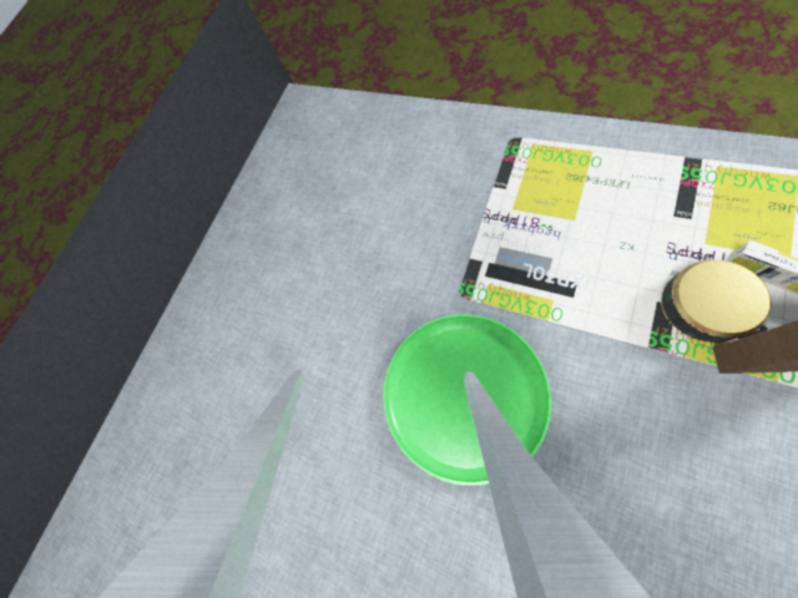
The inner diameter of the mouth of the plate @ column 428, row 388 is 18.6 centimeters.
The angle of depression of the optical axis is 67 degrees.
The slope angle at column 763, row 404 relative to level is 0 degrees.
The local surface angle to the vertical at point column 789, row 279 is 0 degrees.
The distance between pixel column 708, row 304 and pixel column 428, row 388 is 30.8 centimeters.
